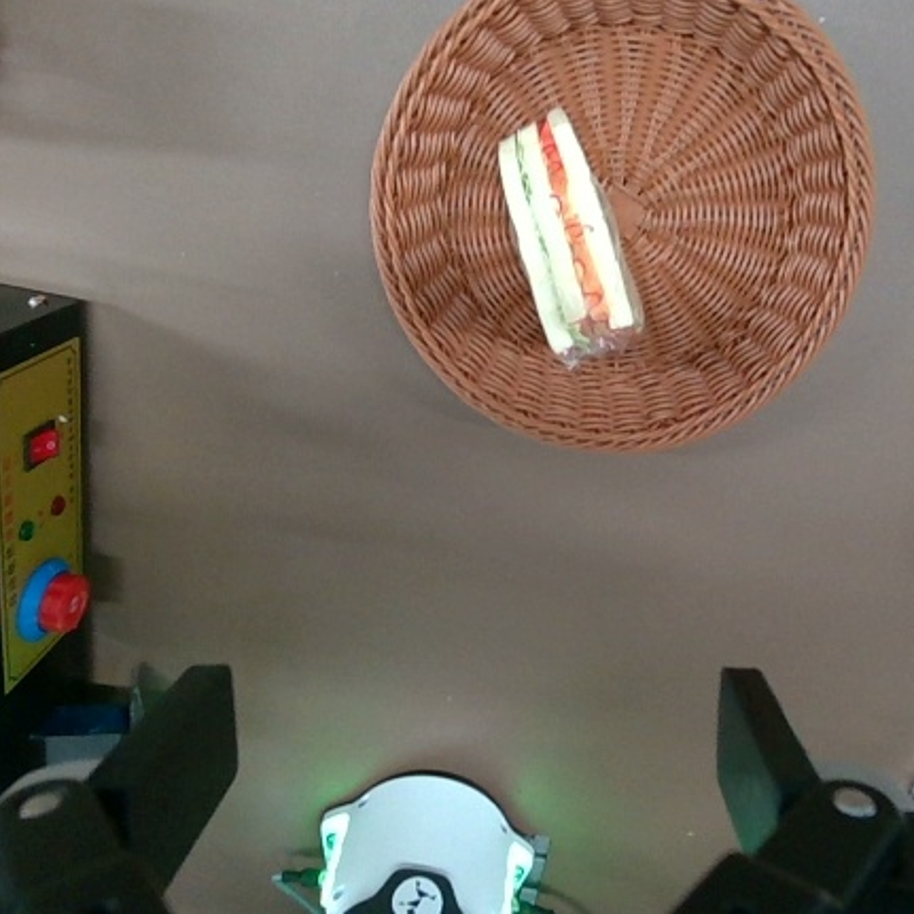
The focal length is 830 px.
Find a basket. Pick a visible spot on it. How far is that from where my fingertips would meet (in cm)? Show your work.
Where the fingertips would meet: at (483, 679), depth ~ 16.3 cm
Basket: at (751, 85), depth ~ 49.1 cm
Ahead = object depth - fingertip depth = 49.1 - 16.3 = 32.8 cm
Right of the fingertips ~ 13.6 cm
Down from the fingertips ~ -25.0 cm
Total distance = sqrt(ahead**2 + right**2 + down**2) = sqrt(32.8**2 + 13.6**2 + (-25.0)**2) = 43.4 cm
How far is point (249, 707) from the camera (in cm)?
68.8
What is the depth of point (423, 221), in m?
0.511
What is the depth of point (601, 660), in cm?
65.9
